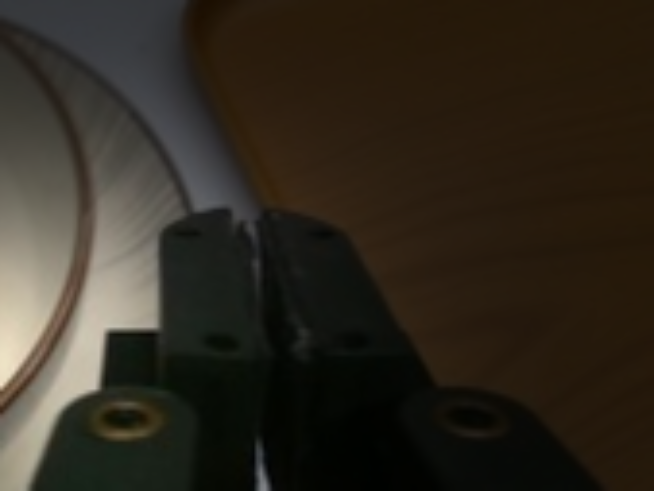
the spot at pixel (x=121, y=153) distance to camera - 22.1 centimetres
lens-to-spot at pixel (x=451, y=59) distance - 29.2 centimetres
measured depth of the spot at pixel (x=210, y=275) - 9.8 centimetres
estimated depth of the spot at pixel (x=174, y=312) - 8.8 centimetres
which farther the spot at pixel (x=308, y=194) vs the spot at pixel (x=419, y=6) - the spot at pixel (x=419, y=6)
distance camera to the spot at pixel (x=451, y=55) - 29.2 centimetres
